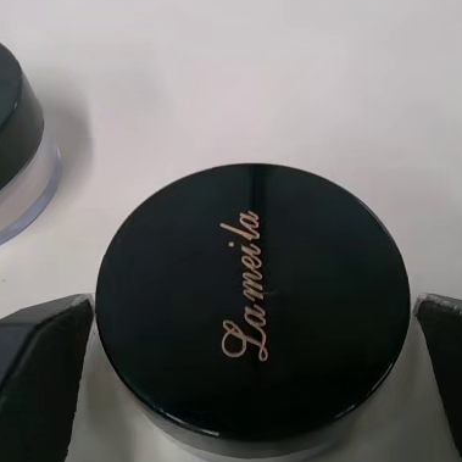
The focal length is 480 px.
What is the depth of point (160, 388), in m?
0.073
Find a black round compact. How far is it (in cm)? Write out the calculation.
Position in the image: (254, 293)
Opposite edges: (137, 209), (363, 401)
Size in the image = √((363 − 137)² + (401 − 209)²) = 297 px
True size ≈ 5.1 cm
Distance from the camera = focal length × true size / size in the image = 480 × 5.1 / 297 = 8.2 cm
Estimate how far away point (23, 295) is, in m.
0.110
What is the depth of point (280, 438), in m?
0.069
